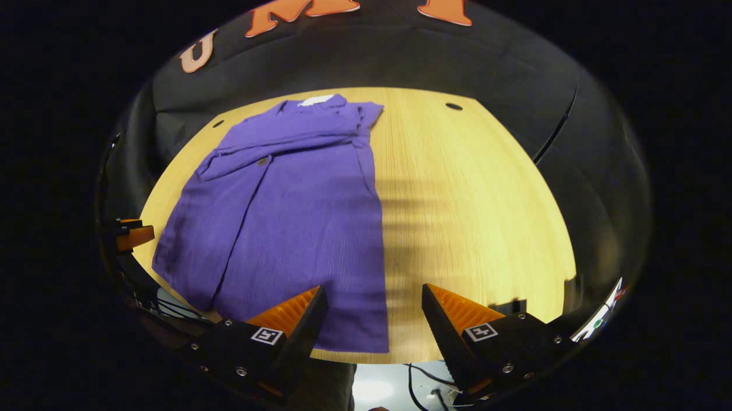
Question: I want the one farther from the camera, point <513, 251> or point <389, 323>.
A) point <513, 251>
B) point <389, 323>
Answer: A

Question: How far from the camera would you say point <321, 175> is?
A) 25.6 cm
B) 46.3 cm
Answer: A

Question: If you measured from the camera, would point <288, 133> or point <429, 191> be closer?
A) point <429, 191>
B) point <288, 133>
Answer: A

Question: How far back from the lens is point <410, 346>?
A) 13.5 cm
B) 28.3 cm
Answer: A

